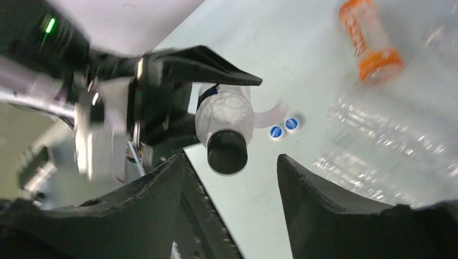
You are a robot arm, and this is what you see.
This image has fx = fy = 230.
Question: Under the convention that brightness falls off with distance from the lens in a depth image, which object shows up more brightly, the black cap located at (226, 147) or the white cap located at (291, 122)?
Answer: the black cap

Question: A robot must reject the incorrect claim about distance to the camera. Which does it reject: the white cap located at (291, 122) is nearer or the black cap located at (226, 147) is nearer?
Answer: the white cap is nearer

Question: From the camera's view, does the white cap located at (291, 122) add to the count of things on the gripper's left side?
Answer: no

